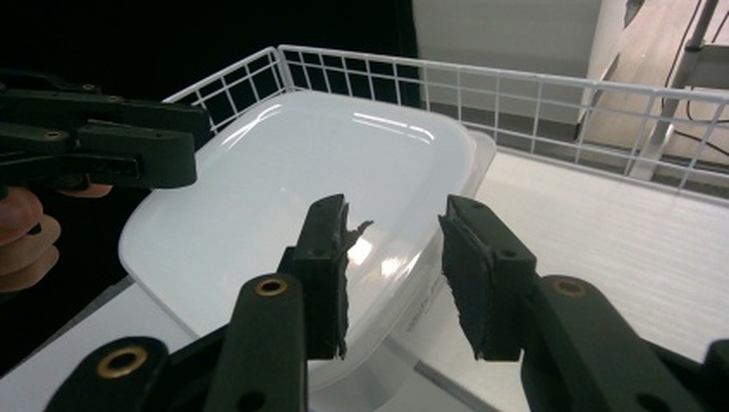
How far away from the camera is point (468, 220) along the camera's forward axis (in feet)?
0.295

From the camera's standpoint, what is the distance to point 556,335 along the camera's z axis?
0.058 metres

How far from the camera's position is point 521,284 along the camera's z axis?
0.072 metres

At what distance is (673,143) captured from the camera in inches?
56.79

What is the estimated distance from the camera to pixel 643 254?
396mm

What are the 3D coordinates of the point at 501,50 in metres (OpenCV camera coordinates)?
(0.565, -0.639, 1.532)

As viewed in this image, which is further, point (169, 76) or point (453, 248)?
point (169, 76)

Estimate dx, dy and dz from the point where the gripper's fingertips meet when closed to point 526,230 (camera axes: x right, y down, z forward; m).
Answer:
(0.184, 0.024, 0.329)

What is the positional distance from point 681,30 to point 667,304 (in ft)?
7.831

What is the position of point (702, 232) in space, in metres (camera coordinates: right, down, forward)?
(0.373, 0.030, 0.409)

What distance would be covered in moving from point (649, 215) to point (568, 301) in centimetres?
47.6

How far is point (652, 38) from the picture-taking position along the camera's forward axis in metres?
1.964

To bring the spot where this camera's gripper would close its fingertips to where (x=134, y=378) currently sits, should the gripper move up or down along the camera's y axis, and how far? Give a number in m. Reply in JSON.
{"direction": "down", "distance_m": 0.017}

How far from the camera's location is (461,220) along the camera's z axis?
9.3cm

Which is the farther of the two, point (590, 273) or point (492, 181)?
point (492, 181)

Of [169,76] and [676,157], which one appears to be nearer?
[169,76]

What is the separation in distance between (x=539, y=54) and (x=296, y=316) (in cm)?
168.8

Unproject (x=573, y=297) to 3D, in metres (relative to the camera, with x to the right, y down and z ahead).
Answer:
(0.036, 0.016, 0.063)

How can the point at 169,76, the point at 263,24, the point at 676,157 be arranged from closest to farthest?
the point at 169,76 → the point at 263,24 → the point at 676,157

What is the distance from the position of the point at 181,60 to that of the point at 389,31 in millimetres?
776

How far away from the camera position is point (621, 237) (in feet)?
1.364

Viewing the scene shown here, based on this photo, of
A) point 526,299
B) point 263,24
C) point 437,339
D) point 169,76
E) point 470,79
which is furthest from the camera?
point 470,79

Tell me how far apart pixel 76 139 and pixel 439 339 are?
313 millimetres

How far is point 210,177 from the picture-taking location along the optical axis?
28.8 centimetres

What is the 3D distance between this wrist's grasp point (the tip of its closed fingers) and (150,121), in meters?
0.146

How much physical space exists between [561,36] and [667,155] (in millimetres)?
602

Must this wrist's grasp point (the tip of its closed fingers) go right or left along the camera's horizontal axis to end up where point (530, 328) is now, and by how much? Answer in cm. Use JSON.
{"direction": "right", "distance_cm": 2.2}
